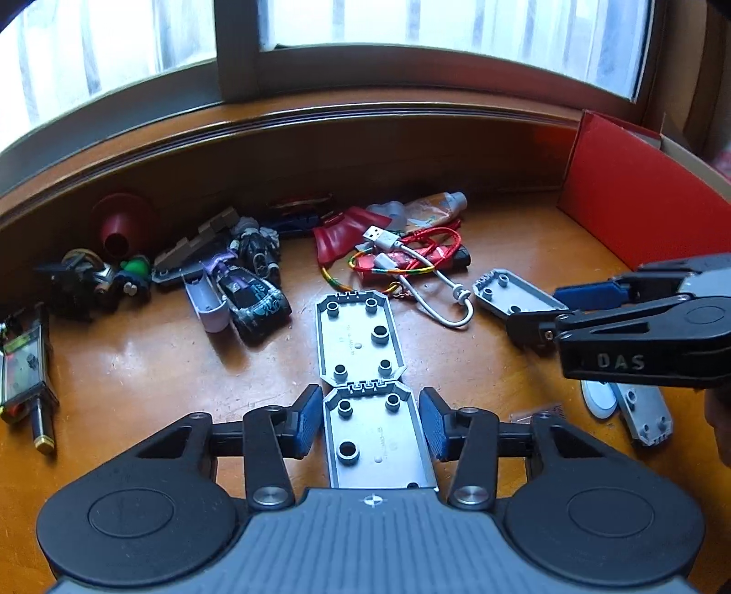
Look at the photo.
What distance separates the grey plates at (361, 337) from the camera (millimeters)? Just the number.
188
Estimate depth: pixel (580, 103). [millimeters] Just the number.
398
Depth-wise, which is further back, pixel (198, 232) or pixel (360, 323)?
pixel (198, 232)
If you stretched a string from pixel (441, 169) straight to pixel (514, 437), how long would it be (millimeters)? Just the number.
268
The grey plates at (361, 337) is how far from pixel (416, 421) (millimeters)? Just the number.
62
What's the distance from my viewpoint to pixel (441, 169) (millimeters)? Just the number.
295
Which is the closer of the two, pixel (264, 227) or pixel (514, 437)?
pixel (514, 437)
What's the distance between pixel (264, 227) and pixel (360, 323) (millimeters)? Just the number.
126
